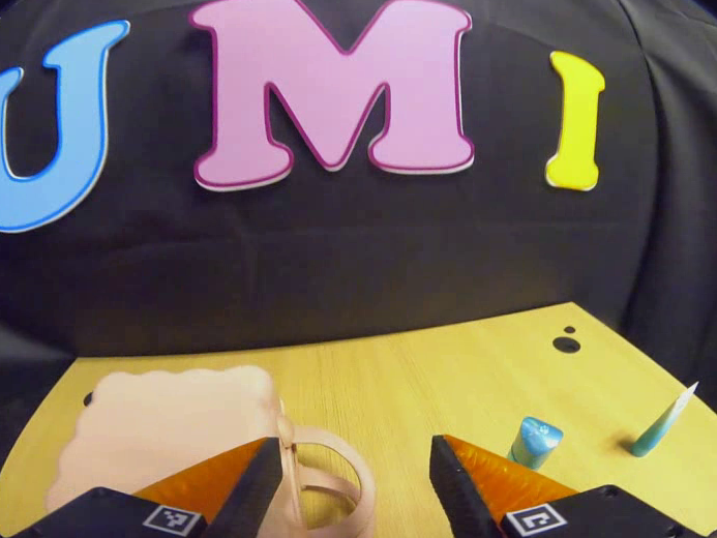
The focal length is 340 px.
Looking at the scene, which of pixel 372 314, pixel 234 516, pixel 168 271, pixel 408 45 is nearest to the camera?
pixel 234 516

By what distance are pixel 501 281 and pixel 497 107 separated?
0.342 metres

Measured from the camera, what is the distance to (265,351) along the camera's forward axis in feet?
1.817

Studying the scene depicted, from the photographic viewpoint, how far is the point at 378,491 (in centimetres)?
29.3

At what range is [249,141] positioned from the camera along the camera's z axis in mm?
343

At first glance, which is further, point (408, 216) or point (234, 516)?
point (408, 216)

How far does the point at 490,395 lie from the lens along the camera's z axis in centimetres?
43.9

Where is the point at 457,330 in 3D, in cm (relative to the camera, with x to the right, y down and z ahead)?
(18.9, 13.1, 59.9)

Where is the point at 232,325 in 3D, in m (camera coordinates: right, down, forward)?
(-0.205, 0.102, 0.503)

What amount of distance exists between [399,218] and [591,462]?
477 mm

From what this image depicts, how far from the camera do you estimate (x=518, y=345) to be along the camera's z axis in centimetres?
54.5

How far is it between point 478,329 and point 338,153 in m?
0.441

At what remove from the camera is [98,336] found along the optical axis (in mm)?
465

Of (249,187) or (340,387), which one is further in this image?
(340,387)

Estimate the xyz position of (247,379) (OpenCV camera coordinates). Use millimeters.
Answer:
(-105, 117, 284)

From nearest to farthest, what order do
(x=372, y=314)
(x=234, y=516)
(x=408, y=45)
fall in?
(x=234, y=516)
(x=408, y=45)
(x=372, y=314)

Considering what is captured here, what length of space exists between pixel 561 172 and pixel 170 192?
578 millimetres

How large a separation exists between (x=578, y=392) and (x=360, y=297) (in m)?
0.410

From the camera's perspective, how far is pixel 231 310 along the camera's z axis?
48.4 centimetres

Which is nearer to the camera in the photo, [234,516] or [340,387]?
[234,516]

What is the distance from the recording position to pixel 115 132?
28.8 cm

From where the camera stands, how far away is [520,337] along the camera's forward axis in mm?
562

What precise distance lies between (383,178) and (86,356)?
696 millimetres
